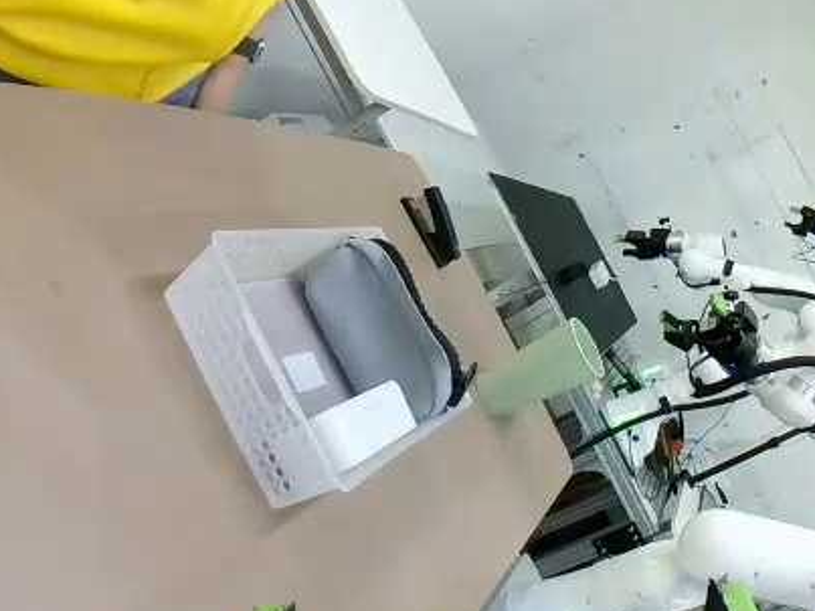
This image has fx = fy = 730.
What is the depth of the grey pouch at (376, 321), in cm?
70.0
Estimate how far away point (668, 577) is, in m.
0.97
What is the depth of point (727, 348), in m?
1.11
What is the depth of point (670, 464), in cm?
232.4
